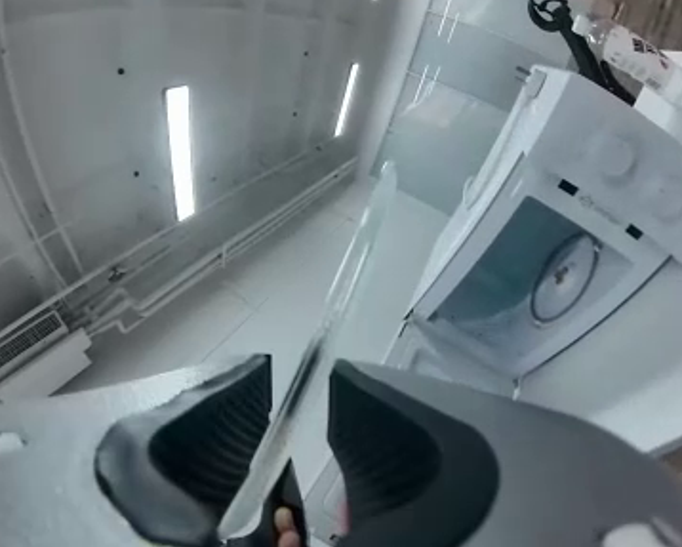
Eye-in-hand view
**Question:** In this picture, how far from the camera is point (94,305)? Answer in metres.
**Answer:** The distance between the lens and point (94,305) is 2.11 m.

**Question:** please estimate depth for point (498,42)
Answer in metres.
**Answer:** Seen from the camera, point (498,42) lies at a depth of 3.19 m.

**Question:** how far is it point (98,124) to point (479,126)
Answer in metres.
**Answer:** The estimated distance from point (479,126) to point (98,124) is 5.11 m.

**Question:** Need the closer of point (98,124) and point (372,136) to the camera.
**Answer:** Between point (98,124) and point (372,136), the one that comes first in depth is point (98,124).

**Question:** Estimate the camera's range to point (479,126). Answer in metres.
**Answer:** The estimated depth of point (479,126) from the camera is 4.14 m.

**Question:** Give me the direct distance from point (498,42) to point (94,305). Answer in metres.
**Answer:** From point (498,42) to point (94,305) it is 6.02 m.

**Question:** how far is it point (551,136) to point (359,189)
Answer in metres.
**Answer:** Measured point to point, point (551,136) and point (359,189) are 5.27 m apart.

